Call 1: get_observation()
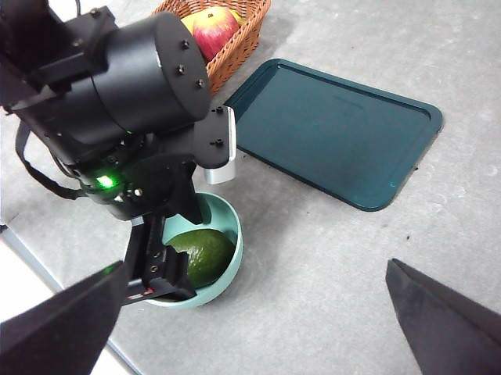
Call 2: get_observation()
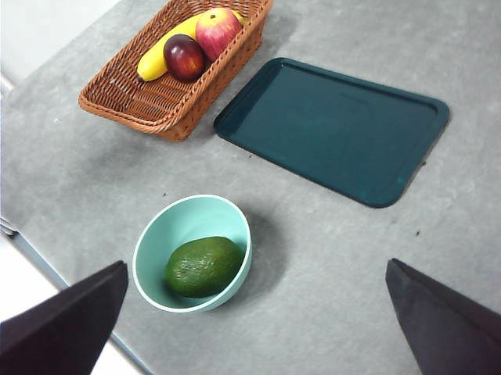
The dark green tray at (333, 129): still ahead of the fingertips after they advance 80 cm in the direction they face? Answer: No
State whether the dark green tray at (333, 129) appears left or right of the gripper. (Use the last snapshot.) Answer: right
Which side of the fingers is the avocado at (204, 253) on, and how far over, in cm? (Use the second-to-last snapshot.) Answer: left: 4.9
